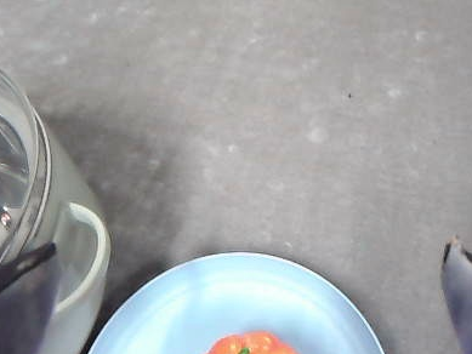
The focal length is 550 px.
Question: Robot: what's my move to the plate near (185, 337) in my own frame, on all axes?
(A) 1.9 in left, 7.3 in up, 7.6 in forward
(B) 1.9 in left, 7.3 in down, 7.6 in forward
(C) 1.9 in right, 7.3 in down, 7.6 in forward
(D) 1.9 in right, 7.3 in up, 7.6 in forward
Answer: (B)

